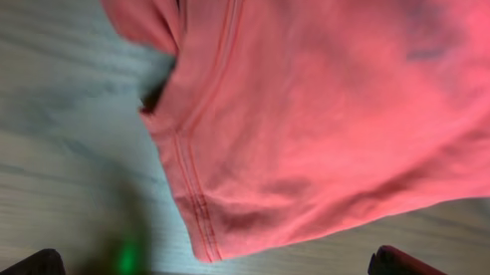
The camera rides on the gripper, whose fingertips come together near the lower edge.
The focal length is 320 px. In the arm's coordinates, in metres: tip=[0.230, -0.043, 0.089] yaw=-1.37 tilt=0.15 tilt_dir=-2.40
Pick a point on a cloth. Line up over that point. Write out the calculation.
Cloth: pixel (342, 115)
Where the gripper would land: (202, 111)
Offset right in the image ≈ 0.077 m
Offset up in the image ≈ -0.001 m
Image right, in the arm's axes = (cos(yaw), sin(yaw)) = (cos(-1.37), sin(-1.37)) = (0.199, -0.980)
Image up, in the arm's axes = (-sin(yaw), cos(yaw)) = (0.980, 0.199)
Move = offset right × image right + offset up × image up = 0.077 × (0.199, -0.980) + (-0.001) × (0.980, 0.199) = (0.014, -0.076) m
Target = tip + move = (0.230, -0.043) + (0.014, -0.076) = (0.244, -0.119) m
Distance to move = √(0.014² + (-0.076)²) = 0.077 m
Lined up already (within 0.02 m)? 0.077 ≥ 0.02, so no
